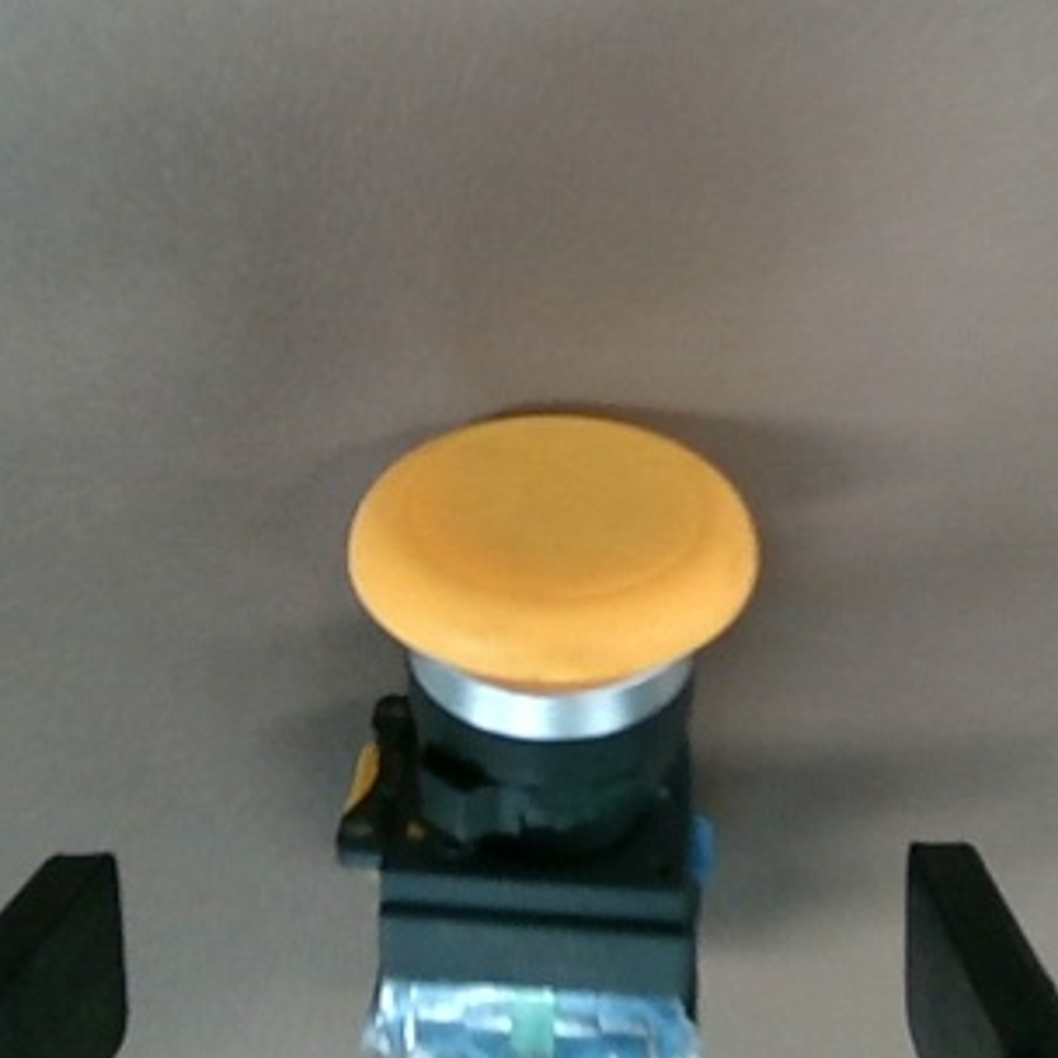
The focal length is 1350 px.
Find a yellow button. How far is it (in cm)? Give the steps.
Location: (537, 548)
Edge pixels: (349, 551), (756, 551)
Apparent size = 756 - 349 = 407 px
True size ~ 3.9 cm
Distance from the camera = focal length * true size / apparent size = 1350 * 3.9 / 407 = 12.9 cm
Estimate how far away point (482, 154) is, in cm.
13.3
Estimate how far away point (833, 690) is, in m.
0.159
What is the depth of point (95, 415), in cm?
14.6
